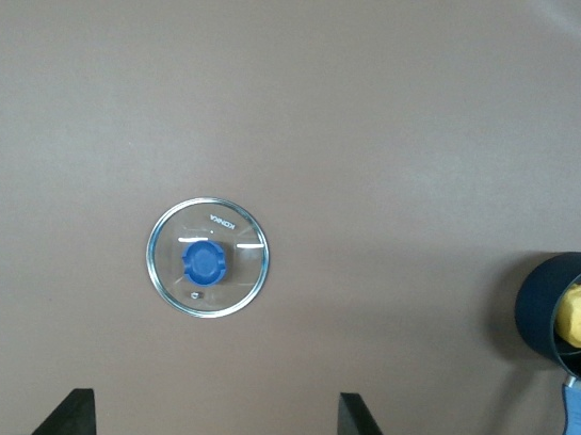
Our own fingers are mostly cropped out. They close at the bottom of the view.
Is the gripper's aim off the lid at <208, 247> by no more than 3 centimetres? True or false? False
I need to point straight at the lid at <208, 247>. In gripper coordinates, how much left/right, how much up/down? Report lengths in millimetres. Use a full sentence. To center the lid at <208, 247> on the tool axis, the gripper moves 35 millimetres left and 46 millimetres up.
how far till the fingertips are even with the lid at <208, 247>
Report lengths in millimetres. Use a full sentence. The approach-axis offset between the TCP and the lid at <208, 247> is 375 millimetres.
